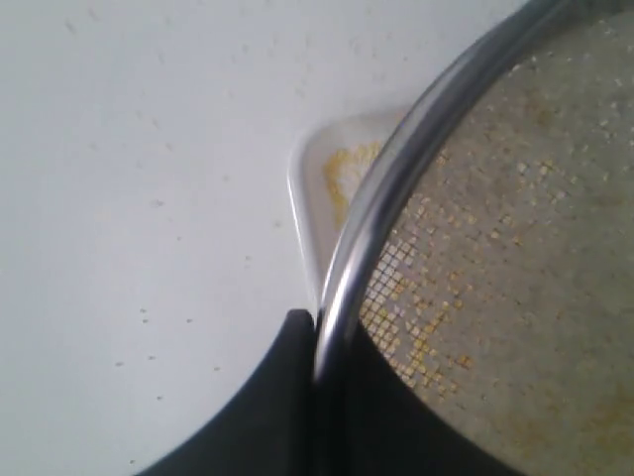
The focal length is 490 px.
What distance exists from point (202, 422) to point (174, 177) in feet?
0.400

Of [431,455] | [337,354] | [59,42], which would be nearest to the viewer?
[431,455]

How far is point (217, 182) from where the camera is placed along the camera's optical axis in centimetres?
24.0

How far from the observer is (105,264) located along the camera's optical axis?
24.0 centimetres

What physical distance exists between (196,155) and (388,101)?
98 millimetres

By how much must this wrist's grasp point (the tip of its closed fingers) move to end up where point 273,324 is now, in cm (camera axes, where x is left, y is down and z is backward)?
(2.3, 2.2, -12.3)

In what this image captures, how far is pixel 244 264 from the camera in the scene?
0.794ft

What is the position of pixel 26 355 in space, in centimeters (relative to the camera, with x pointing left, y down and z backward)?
(14.1, 6.8, -24.0)

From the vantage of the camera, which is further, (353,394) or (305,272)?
(305,272)

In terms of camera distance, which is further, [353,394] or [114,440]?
[114,440]

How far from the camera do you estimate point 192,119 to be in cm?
23.9

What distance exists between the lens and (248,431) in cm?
6.9

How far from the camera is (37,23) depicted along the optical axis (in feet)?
0.774

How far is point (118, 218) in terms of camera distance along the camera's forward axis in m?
0.240

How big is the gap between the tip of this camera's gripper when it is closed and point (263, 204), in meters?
0.130

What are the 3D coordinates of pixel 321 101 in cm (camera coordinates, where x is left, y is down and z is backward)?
(-0.3, -5.6, -23.9)

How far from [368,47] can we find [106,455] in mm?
238

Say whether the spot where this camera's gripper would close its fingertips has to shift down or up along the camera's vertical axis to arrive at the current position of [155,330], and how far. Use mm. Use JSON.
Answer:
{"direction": "down", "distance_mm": 25}

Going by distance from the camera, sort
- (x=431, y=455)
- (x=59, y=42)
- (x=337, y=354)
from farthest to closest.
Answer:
(x=59, y=42) > (x=337, y=354) > (x=431, y=455)

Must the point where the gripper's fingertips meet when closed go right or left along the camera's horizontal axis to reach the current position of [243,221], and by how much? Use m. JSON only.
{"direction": "left", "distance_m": 0.038}

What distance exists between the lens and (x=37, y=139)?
238mm

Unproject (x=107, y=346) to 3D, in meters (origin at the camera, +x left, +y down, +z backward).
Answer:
(0.102, 0.064, -0.241)

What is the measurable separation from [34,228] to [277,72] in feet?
0.461

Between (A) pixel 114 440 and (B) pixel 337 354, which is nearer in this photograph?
(B) pixel 337 354

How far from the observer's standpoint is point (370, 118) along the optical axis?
0.239 meters

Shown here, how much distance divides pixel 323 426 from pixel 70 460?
21.6cm

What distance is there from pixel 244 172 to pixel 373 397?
0.175 m
